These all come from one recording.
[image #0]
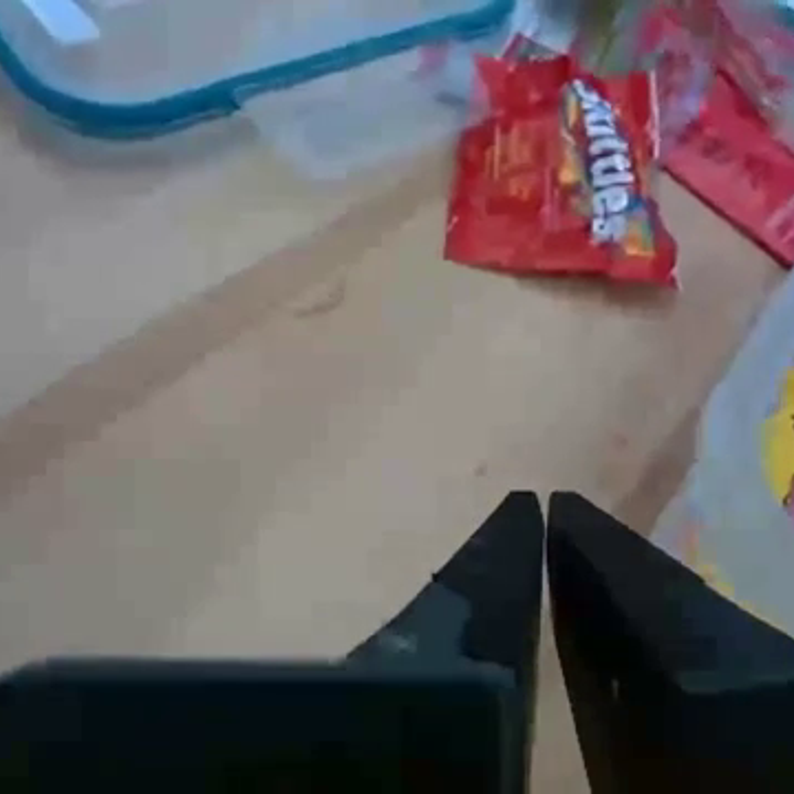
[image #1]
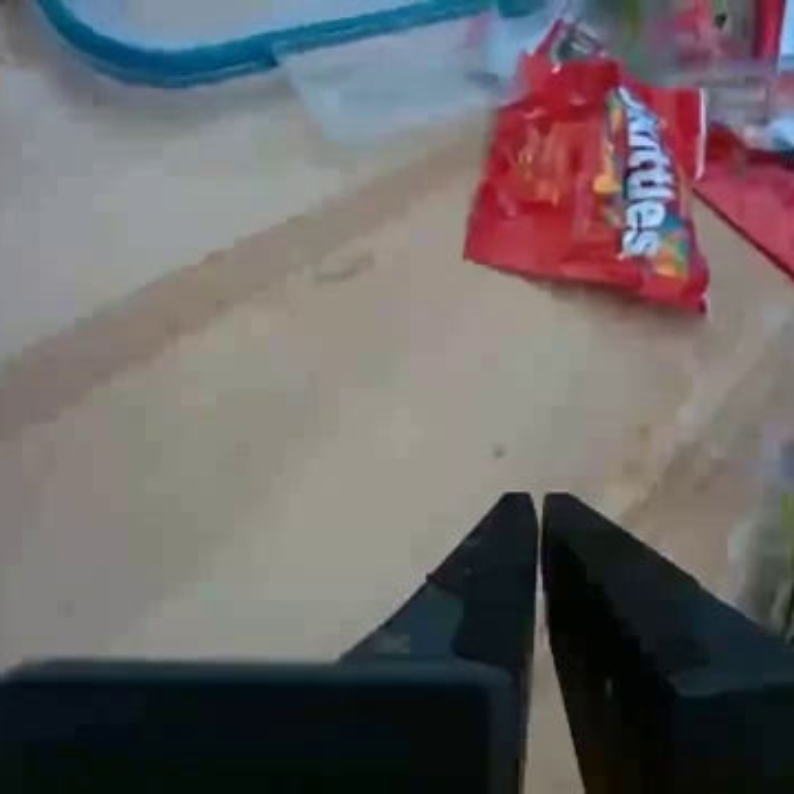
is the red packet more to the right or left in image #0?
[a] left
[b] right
b
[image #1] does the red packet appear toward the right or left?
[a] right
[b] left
a
